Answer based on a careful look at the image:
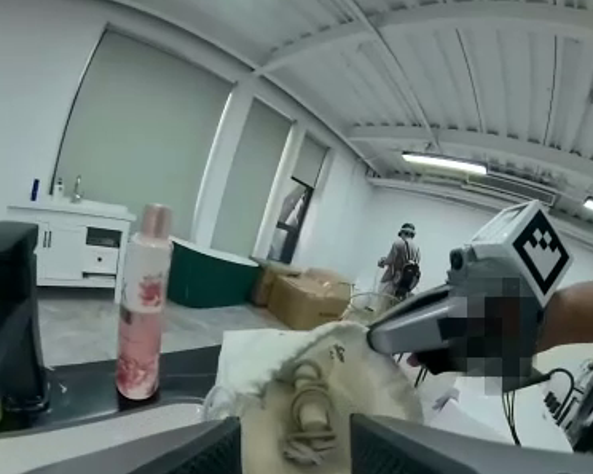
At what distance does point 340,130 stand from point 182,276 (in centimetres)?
302.4

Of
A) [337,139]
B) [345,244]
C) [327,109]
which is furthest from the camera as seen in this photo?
[345,244]

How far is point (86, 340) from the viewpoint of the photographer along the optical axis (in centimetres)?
113.6

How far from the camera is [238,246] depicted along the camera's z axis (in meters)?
3.234

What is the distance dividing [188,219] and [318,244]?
7.147 ft

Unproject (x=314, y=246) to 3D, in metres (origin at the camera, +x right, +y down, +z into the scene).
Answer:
(0.309, 0.155, 4.097)

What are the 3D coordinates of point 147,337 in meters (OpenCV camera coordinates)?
(-0.150, 0.093, 0.200)

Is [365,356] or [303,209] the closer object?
[365,356]

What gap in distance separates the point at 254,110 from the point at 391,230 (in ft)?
10.192

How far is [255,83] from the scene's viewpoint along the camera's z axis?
2848 mm

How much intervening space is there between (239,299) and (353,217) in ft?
9.402

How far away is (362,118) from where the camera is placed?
3.409 m

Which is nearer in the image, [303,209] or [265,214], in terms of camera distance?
[265,214]

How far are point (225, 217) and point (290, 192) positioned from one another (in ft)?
4.204

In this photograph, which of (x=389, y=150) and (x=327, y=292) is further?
(x=389, y=150)

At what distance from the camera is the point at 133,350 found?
0.635ft

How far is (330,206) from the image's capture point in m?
4.161

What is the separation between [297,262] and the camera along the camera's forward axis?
3.991 meters

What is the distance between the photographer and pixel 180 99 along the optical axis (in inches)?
95.03

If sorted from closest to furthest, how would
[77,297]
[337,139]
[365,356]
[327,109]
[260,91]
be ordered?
[365,356]
[77,297]
[260,91]
[327,109]
[337,139]

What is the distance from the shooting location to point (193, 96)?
2.501m

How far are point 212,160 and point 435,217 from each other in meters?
3.649

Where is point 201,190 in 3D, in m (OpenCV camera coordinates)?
(-1.084, -0.566, 2.752)
